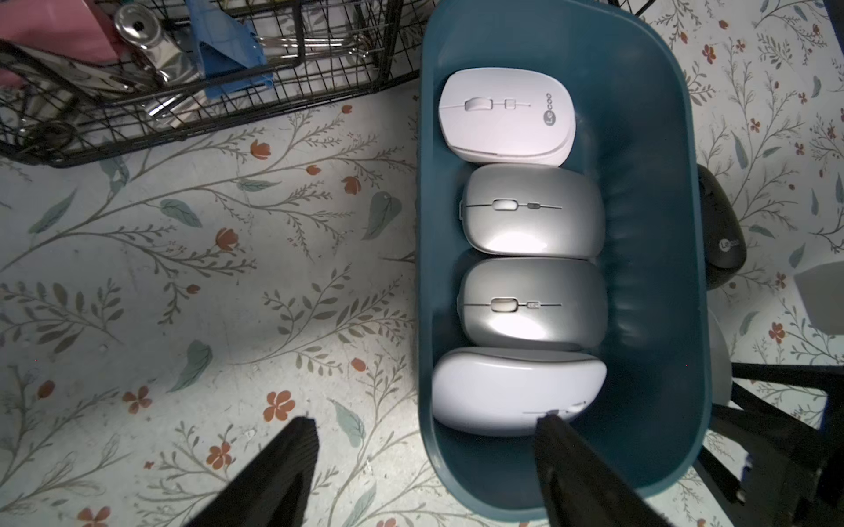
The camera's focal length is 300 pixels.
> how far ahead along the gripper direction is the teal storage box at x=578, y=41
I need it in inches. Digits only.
6.3
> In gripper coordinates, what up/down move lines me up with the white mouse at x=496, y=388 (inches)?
down 1.8
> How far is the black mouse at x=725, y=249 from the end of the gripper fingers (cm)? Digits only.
26.8
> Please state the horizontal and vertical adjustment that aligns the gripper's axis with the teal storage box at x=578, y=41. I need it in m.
right 0.098 and up 0.121
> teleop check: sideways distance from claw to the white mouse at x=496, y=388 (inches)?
right 1.7
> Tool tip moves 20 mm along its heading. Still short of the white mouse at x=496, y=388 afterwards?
yep
